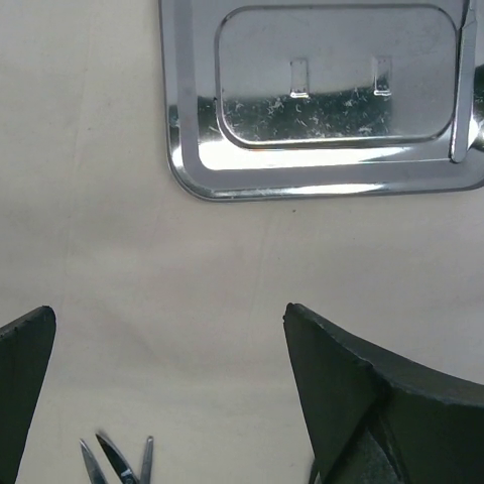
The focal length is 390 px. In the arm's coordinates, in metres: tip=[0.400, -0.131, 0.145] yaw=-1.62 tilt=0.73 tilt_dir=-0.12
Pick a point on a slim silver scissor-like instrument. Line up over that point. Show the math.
Slim silver scissor-like instrument: pixel (90, 459)
Spot straight below the gripper: (165, 259)
Error right in the picture: about -0.056 m
Error up in the picture: about -0.151 m
Picture right, in the arm's axes = (cos(yaw), sin(yaw)) = (cos(-1.62), sin(-1.62)) = (-0.049, -0.999)
Picture up, in the arm's axes = (-sin(yaw), cos(yaw)) = (0.999, -0.049)
Move = error right * picture right + error up * picture up = -0.056 * (-0.049, -0.999) + (-0.151) * (0.999, -0.049) = (-0.148, 0.063) m
Goal = tip + move = (0.400, -0.131) + (-0.148, 0.063) = (0.252, -0.068) m
Length of the move = sqrt((-0.148)^2 + 0.063^2) = 0.161 m
Lined up before moving (within 0.02 m)? 0.161 >= 0.02, so no
